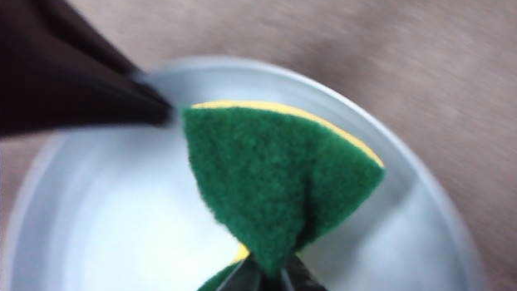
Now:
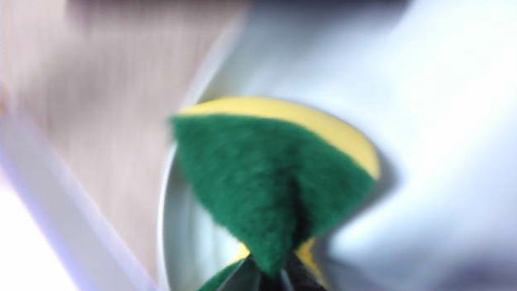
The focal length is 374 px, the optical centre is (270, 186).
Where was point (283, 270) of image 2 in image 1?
on the gripper
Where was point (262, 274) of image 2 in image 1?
on the gripper
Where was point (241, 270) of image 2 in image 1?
on the gripper
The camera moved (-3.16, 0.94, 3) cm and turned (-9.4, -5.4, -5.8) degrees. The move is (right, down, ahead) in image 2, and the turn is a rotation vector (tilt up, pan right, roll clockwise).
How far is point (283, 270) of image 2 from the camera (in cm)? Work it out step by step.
Match in image 1: it moves with the camera, so can't triangulate
Depth by eye ≈ 11.3 cm
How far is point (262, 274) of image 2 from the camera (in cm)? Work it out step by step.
Match in image 1: it moves with the camera, so can't triangulate
Depth by eye ≈ 11.2 cm
